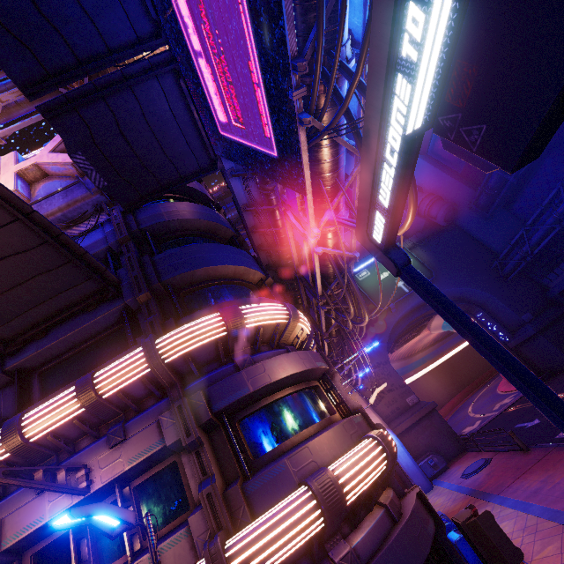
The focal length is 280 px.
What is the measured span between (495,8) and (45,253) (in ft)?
32.6

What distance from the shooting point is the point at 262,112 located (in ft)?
23.7

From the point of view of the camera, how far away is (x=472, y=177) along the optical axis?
108ft

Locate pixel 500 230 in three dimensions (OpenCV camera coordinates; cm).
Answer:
(2401, -568, 3105)

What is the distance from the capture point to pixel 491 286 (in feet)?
97.7

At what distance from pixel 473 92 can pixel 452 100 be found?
176mm

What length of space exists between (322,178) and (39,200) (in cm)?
1032

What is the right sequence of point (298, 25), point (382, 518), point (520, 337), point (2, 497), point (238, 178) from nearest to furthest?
point (298, 25) → point (382, 518) → point (2, 497) → point (238, 178) → point (520, 337)

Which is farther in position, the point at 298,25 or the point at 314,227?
the point at 314,227

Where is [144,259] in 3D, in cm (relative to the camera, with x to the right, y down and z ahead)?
(-486, -79, 995)

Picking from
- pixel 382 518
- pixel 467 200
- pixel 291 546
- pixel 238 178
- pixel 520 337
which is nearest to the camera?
pixel 291 546

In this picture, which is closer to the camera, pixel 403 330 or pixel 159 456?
pixel 159 456

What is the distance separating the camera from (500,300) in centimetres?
2886

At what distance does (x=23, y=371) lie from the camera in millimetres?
8977

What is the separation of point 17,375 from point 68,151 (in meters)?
7.16

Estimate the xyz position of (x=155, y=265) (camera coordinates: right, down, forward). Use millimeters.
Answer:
(-4439, -572, 9898)

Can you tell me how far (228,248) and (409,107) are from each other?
374 inches

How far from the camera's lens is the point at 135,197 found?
11.0 metres

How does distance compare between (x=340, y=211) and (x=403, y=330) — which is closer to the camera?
(x=340, y=211)

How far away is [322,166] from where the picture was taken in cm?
843

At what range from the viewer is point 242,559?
495cm

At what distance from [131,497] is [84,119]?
34.6 feet

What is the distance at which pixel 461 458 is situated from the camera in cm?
2120
